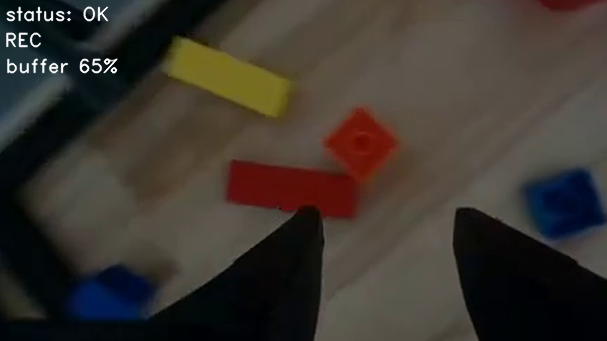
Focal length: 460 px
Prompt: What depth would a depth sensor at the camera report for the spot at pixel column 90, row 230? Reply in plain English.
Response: In this image, the depth of the spot at pixel column 90, row 230 is roughly 30.2cm.

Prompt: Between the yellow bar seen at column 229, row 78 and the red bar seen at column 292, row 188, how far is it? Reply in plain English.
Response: The distance separating the red bar seen at column 292, row 188 and the yellow bar seen at column 229, row 78 is roughly 7.4cm.

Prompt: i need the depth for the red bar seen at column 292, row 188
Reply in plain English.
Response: The red bar seen at column 292, row 188 has a depth from the camera of 26.4cm.

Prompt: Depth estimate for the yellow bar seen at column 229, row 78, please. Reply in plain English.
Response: Looking through the camera, the yellow bar seen at column 229, row 78 is about 27.0cm away.

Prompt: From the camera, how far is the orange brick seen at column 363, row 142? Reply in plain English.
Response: The distance from the camera to the orange brick seen at column 363, row 142 comes out to 25.1cm.

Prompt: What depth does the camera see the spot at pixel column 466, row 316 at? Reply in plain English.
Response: In this image, the depth of the spot at pixel column 466, row 316 is roughly 26.2cm.

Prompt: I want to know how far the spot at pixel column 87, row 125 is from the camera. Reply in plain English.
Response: In this image, the depth of the spot at pixel column 87, row 125 is roughly 30.1cm.

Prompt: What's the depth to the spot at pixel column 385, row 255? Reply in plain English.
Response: The distance between the lens and the spot at pixel column 385, row 255 is 27.0cm.

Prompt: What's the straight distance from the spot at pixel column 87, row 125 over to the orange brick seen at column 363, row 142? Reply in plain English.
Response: The spot at pixel column 87, row 125 and the orange brick seen at column 363, row 142 sit about 17.7cm from each other.

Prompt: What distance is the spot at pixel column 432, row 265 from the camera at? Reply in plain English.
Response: The spot at pixel column 432, row 265 has a depth from the camera of 26.5cm.

